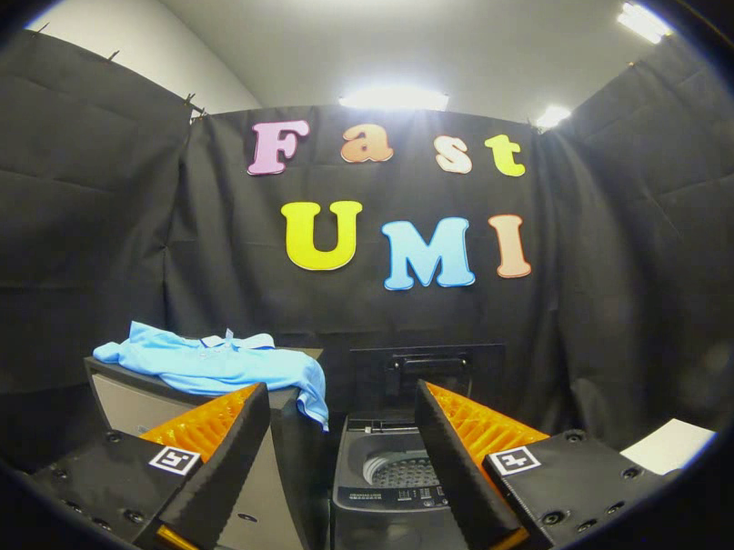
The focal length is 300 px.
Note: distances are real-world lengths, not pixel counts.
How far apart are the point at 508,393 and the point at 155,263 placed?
154.0 centimetres

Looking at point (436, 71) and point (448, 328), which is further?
point (436, 71)

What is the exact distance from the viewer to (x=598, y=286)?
88.8 centimetres

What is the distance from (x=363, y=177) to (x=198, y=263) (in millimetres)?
775

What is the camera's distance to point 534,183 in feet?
3.998

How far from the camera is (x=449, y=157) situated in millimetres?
1234

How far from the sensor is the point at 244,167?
1121 millimetres

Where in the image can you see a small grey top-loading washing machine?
(387,499)

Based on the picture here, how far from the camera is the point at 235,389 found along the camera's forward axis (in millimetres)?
331

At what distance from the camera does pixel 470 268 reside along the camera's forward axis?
1133mm

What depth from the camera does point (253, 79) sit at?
6.380ft

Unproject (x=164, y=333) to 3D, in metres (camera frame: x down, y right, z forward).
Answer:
(0.122, -0.361, 0.435)

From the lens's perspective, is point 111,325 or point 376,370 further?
point 111,325

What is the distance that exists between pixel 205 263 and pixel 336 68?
7.540 feet

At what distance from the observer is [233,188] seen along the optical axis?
1083 millimetres

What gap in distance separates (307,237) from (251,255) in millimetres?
235

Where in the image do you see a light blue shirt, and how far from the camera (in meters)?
(218, 365), 0.367 meters

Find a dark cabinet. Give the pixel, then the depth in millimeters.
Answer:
[142, 404], 312 millimeters

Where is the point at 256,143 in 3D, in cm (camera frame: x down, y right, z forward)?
(-67.7, -48.4, 114.4)
